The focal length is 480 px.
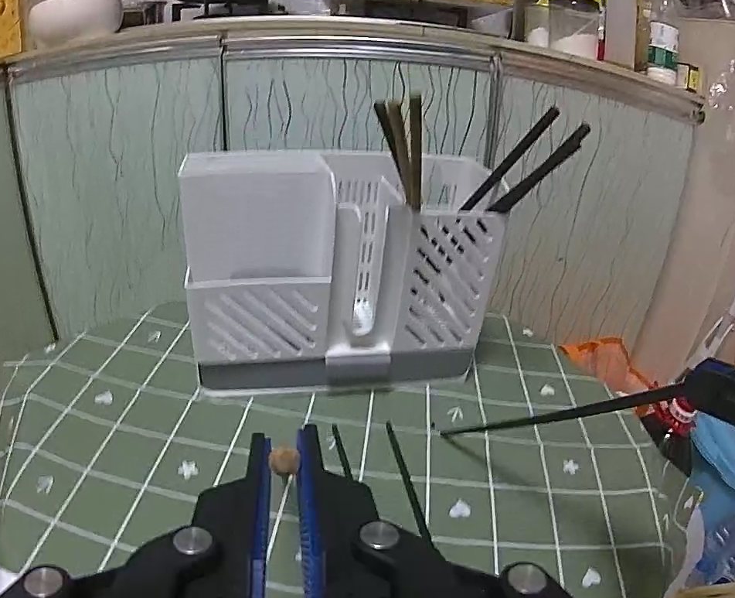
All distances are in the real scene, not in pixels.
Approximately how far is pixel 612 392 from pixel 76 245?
3.109ft

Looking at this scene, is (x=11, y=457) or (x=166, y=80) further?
(x=166, y=80)

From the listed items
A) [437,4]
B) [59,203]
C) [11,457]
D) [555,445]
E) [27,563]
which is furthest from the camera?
[437,4]

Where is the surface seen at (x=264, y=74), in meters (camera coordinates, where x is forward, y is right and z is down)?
(0.698, -0.152, -0.366)

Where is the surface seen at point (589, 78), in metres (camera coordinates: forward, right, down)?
(0.685, 0.391, -0.371)

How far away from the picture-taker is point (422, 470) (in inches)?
12.80

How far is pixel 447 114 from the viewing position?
2.408 feet

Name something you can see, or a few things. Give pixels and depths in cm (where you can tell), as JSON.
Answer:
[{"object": "green checked tablecloth", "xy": [140, 437], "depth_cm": 31.6}, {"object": "wooden chopstick", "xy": [284, 462]}, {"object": "black chopstick", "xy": [533, 420]}, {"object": "white utensil holder", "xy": [341, 267], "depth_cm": 33.8}]

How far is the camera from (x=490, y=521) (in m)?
0.291

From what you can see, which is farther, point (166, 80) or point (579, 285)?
point (579, 285)

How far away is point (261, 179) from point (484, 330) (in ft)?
0.987

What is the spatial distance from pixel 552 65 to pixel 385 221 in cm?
57.5

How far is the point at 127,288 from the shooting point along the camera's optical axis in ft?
2.885

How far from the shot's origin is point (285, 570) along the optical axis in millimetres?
243

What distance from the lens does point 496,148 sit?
0.749m

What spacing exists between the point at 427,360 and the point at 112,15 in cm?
81.9

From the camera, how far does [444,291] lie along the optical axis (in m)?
0.363

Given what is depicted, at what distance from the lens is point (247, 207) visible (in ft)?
1.032
